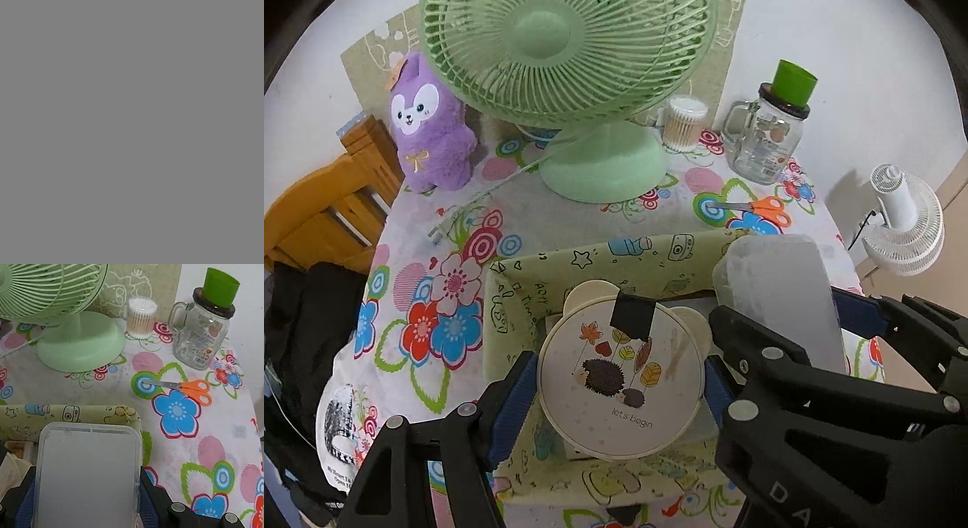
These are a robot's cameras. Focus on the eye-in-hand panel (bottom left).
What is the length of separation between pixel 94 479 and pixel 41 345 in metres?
0.33

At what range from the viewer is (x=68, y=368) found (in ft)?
1.06

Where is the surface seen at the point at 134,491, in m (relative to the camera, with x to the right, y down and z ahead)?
(0.003, 0.050, 0.093)

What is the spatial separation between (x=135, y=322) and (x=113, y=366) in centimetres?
10.4

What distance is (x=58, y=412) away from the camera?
0.17 meters

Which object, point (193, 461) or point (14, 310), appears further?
point (193, 461)

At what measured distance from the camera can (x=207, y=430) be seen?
0.965ft

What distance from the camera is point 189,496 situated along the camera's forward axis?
0.773 feet

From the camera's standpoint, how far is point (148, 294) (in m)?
0.38

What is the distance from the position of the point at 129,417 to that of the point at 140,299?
0.906ft

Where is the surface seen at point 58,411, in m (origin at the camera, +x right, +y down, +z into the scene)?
(-0.071, 0.014, 0.173)

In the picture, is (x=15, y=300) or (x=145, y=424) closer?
(x=15, y=300)

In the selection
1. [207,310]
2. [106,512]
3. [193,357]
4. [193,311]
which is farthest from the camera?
[193,357]

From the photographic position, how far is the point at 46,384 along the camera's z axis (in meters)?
0.31

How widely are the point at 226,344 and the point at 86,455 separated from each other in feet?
1.51

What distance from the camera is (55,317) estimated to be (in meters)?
0.22

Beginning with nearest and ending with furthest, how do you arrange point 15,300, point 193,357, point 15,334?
point 15,300, point 193,357, point 15,334

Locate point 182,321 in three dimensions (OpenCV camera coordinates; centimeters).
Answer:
(10.3, -14.4, 34.2)

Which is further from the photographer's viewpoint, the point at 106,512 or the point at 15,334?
the point at 15,334

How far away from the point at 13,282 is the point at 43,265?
0.124ft

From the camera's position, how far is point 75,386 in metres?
0.31

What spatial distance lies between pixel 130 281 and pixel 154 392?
0.24 meters

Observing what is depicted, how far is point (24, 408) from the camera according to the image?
0.17 metres
